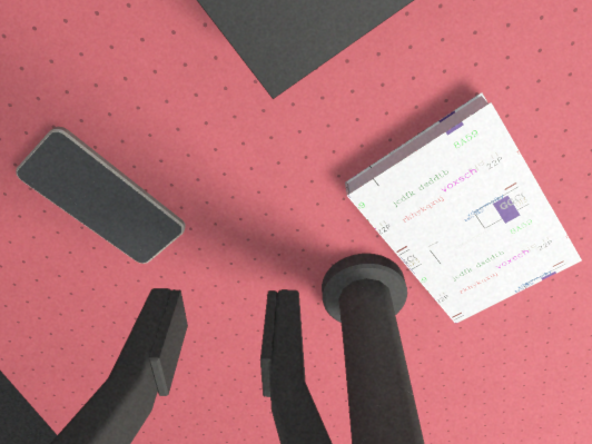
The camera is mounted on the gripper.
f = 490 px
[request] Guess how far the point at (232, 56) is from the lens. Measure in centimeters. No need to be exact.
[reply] approx. 39 cm
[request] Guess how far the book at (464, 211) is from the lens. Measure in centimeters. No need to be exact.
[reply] approx. 45 cm
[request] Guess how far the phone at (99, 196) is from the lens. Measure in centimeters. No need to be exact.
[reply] approx. 46 cm
